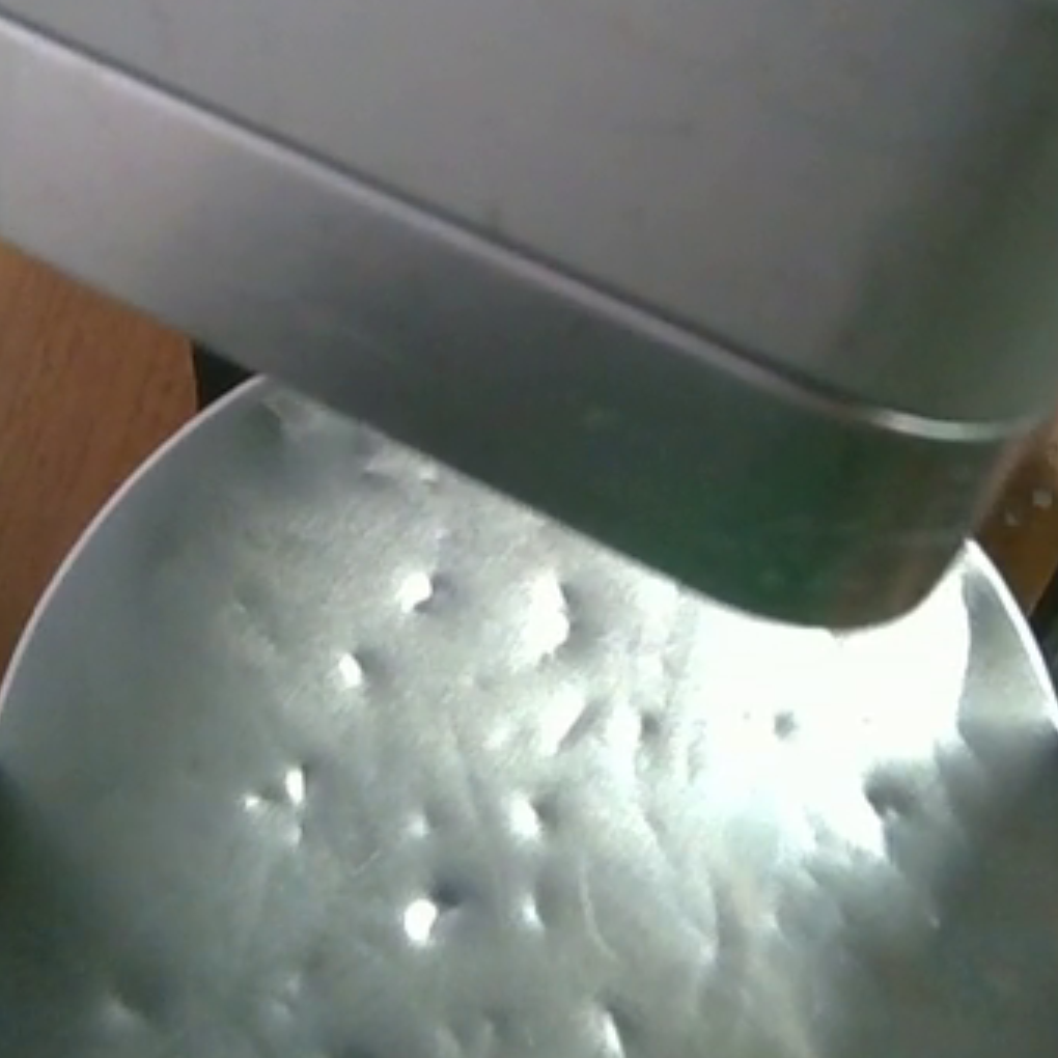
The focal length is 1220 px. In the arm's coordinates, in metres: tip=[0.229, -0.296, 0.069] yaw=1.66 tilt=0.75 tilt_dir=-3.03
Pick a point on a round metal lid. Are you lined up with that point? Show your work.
Round metal lid: at (390, 791)
Spot straight below the gripper: (529, 799)
Gap right in the image ≈ -0.010 m
Gap up in the image ≈ 0.000 m
Image right, in the arm's axes = (cos(yaw), sin(yaw)) = (cos(1.66), sin(1.66)) = (-0.089, 0.996)
Image up, in the arm's axes = (-sin(yaw), cos(yaw)) = (-0.996, -0.089)
Move = gap right · image right + gap up · image up = -0.010 · (-0.089, 0.996) + 0.000 · (-0.996, -0.089) = (0.001, -0.010) m
Goal = tip + move = (0.229, -0.296) + (0.001, -0.010) = (0.230, -0.306) m
Length of the move = √(0.001² + (-0.010)²) = 0.010 m
Lined up (within 0.02 m)? 0.010 < 0.02, so yes
